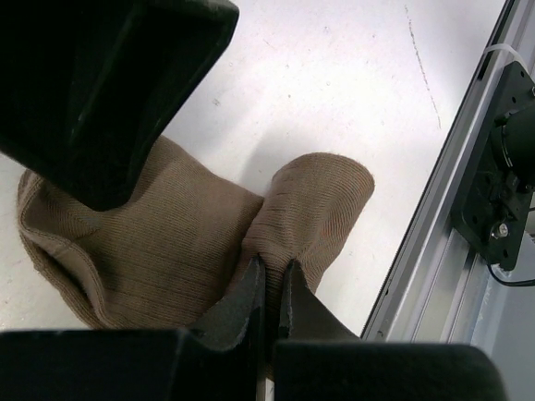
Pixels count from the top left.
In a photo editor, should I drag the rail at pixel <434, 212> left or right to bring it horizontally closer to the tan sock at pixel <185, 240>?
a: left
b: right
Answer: a
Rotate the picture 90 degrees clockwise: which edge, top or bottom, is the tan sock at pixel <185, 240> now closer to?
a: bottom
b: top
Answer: b
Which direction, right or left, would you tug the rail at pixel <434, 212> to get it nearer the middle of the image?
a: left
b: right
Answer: a
